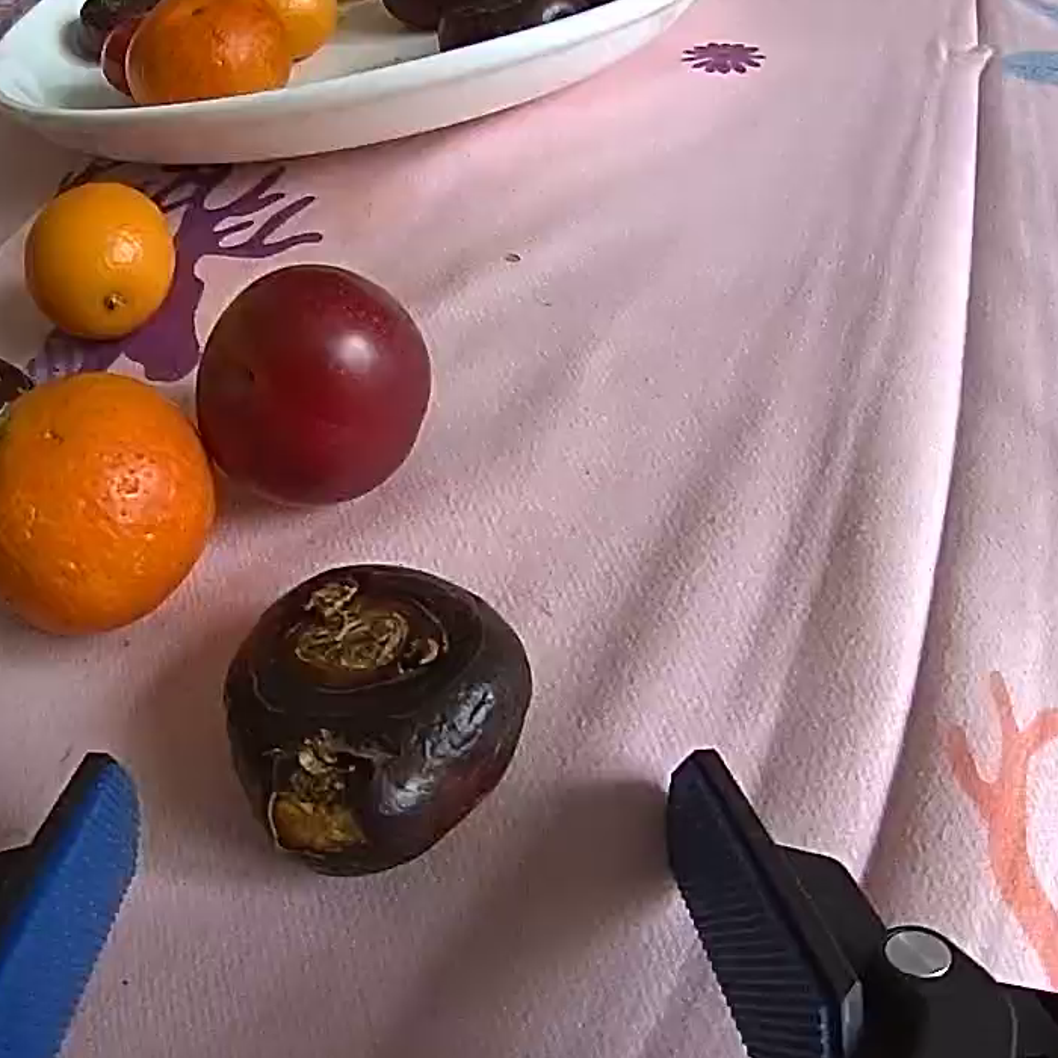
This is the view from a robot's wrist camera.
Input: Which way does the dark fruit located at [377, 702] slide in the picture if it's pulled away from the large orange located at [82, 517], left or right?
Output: Right.
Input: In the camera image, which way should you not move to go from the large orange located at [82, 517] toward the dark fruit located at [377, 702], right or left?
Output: Left.
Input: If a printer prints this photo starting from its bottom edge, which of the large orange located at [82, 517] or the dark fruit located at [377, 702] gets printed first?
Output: The dark fruit.
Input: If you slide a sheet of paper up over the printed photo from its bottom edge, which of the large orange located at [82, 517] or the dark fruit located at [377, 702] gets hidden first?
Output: The dark fruit.
